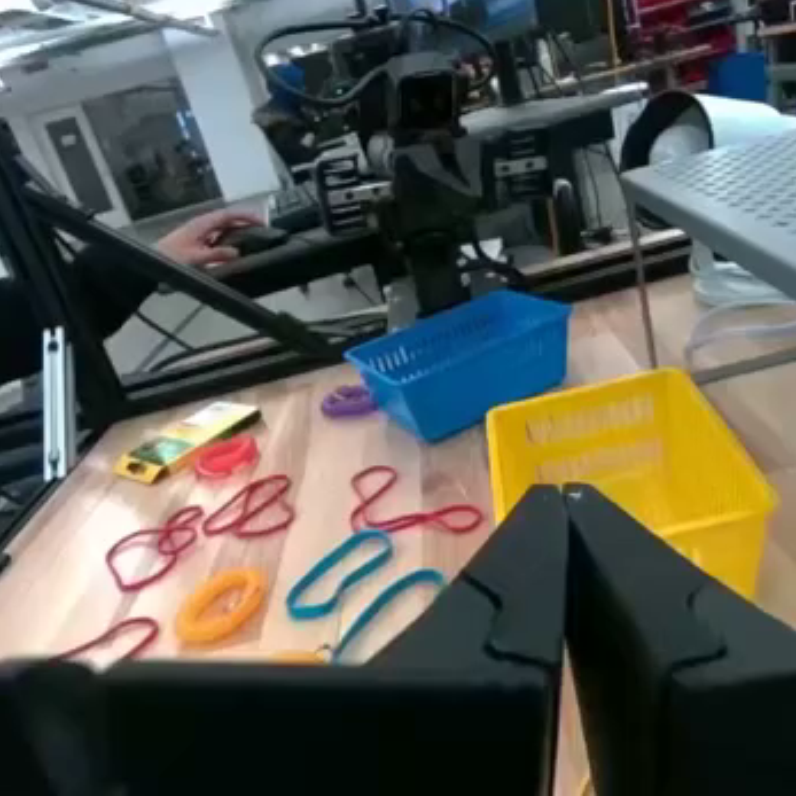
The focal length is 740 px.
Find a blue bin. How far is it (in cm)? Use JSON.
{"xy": [475, 359], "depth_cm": 53.3}
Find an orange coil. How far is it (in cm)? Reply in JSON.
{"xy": [205, 627], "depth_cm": 40.1}
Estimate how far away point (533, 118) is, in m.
1.18
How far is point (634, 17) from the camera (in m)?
3.71
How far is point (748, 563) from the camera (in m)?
0.29
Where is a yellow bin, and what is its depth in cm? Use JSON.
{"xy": [629, 436], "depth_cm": 41.3}
